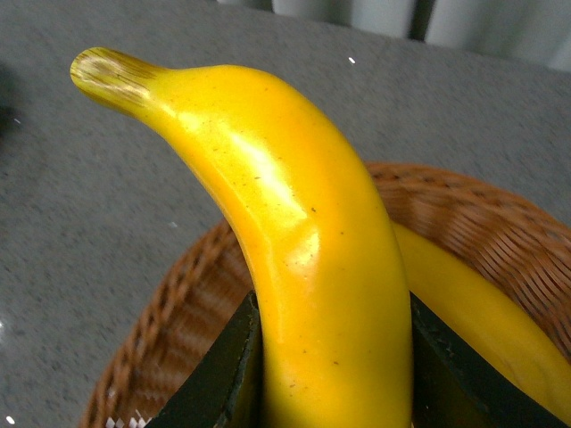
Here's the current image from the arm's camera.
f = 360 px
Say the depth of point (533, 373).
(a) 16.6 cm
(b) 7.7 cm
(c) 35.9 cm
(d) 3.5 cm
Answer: a
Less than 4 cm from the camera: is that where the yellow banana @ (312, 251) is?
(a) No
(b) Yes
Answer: a
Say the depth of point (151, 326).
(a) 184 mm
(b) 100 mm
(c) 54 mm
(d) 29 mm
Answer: a
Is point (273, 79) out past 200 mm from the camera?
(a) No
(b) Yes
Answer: a
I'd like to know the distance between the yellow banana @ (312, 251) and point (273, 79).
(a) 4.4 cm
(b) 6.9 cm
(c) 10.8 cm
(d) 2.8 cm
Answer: a
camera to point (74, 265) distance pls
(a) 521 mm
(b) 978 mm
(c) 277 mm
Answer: c
